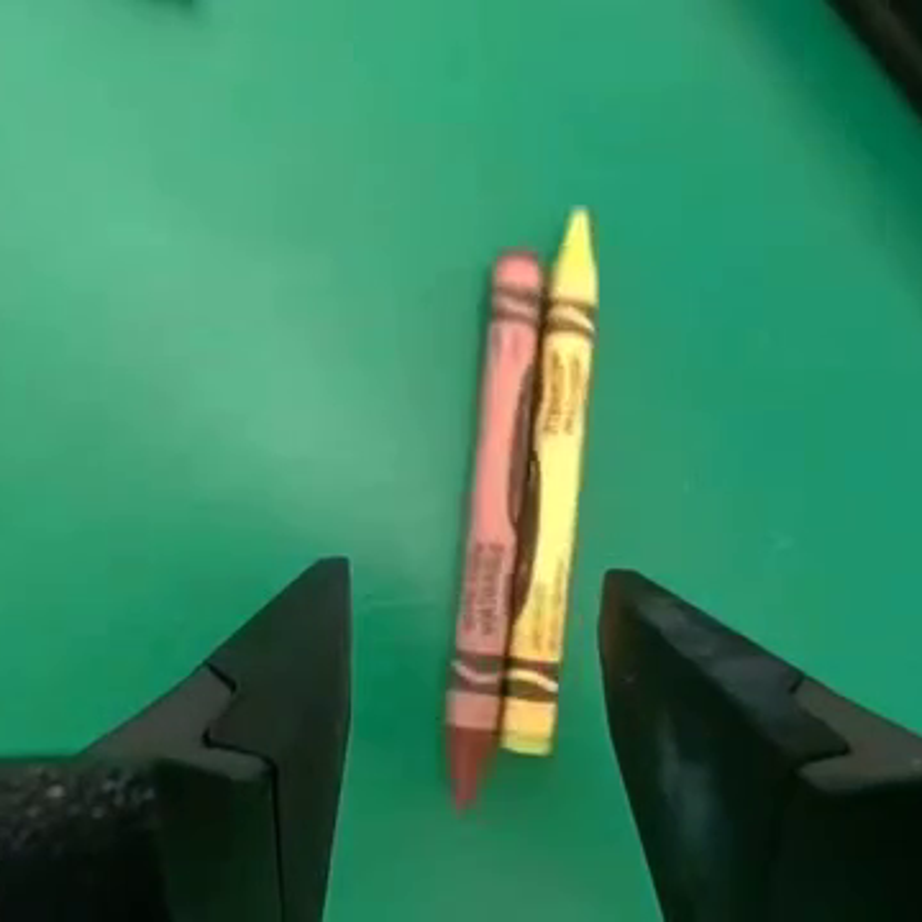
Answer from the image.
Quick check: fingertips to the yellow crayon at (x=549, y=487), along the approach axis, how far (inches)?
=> 0.8 inches
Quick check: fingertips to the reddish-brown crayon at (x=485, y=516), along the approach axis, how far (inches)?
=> 0.7 inches
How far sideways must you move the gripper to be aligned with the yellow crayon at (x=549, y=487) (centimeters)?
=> 1.1 centimeters right
